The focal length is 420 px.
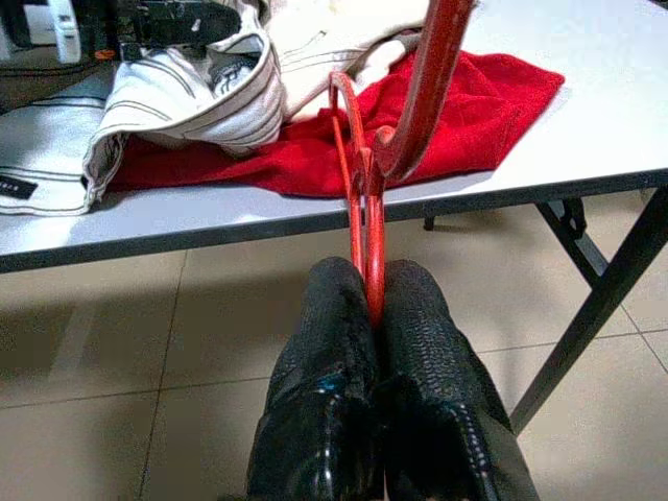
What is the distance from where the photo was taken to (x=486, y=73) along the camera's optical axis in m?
0.329

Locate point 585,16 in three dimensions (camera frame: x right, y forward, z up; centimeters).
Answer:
(24.7, 40.3, 22.8)

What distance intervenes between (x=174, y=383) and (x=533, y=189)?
91.5cm

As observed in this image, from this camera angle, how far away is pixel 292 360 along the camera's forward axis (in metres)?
0.062

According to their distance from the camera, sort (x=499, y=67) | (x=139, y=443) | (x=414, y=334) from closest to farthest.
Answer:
(x=414, y=334) → (x=499, y=67) → (x=139, y=443)

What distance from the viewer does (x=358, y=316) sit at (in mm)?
68

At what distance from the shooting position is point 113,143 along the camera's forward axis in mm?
236

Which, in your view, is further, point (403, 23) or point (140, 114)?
point (403, 23)

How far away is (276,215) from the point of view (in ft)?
0.802

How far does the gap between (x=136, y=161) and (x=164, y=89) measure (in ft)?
0.161

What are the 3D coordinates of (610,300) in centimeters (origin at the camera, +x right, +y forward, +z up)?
(31.2, 46.5, -5.8)

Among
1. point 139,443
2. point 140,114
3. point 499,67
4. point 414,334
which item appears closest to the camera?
point 414,334

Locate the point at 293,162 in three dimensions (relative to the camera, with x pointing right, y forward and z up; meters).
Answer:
(-0.024, 0.246, 0.051)

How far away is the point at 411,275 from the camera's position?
0.080 meters

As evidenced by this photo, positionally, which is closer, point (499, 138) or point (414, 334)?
point (414, 334)

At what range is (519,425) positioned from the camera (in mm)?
760

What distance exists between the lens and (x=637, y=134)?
27.2 centimetres

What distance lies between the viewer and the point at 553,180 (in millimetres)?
249

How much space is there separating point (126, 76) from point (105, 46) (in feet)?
0.060

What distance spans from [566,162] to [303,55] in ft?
0.650

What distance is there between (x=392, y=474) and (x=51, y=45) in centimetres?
27.7

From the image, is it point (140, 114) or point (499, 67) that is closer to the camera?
point (140, 114)

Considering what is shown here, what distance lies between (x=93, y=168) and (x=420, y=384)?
243 mm
